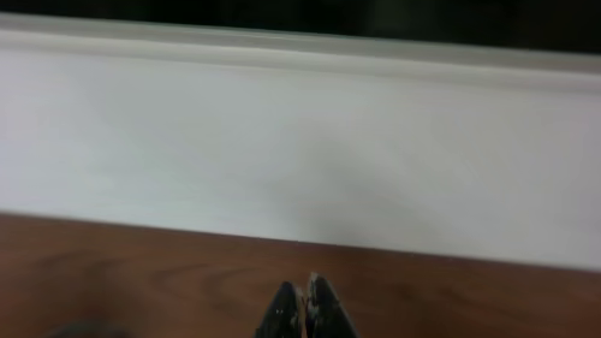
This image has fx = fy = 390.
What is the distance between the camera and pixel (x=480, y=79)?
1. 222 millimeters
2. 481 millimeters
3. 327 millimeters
2

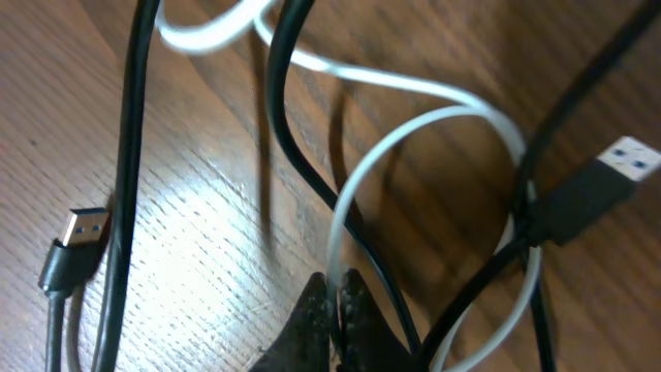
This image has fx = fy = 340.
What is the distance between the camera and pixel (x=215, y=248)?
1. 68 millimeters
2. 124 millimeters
2

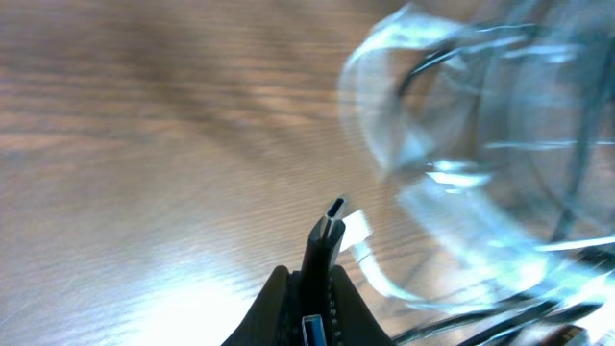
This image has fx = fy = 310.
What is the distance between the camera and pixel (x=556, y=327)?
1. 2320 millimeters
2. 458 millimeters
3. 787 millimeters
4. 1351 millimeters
2

